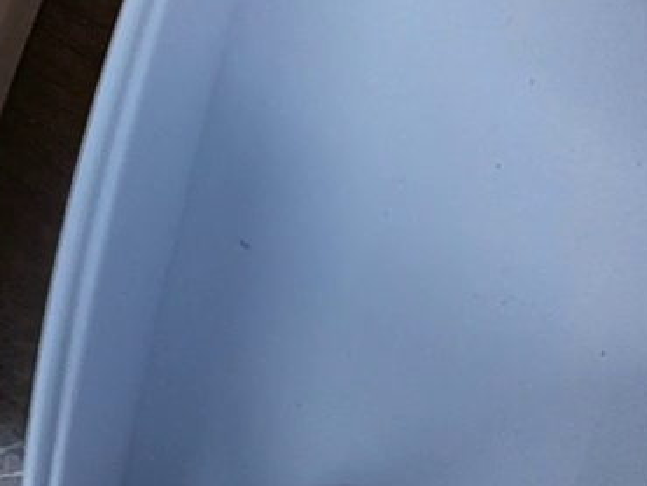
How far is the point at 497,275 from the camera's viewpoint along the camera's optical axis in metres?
0.09

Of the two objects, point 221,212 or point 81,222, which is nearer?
point 81,222

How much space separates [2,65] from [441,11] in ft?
0.23

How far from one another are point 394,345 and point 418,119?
36mm

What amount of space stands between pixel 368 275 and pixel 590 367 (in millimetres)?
43

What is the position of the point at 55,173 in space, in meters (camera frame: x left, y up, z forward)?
(0.044, 0.011, 0.090)

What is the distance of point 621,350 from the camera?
0.314 feet

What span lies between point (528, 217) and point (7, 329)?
0.292 feet

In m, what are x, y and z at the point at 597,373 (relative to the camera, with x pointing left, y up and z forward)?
(-0.048, -0.023, 0.096)

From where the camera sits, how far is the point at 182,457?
0.09m

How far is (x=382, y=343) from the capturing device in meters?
0.09

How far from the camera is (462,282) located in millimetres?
93

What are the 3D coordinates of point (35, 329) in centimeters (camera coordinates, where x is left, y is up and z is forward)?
(4.8, -1.4, 9.1)

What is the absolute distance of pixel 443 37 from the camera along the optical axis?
0.300 ft

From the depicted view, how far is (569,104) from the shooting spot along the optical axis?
0.09 metres

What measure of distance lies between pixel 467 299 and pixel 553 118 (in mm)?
34

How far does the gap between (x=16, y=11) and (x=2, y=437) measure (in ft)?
0.24

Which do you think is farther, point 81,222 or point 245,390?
point 245,390

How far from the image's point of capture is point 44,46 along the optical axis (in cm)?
8.9

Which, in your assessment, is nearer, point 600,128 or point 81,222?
point 81,222

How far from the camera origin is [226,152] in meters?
0.09
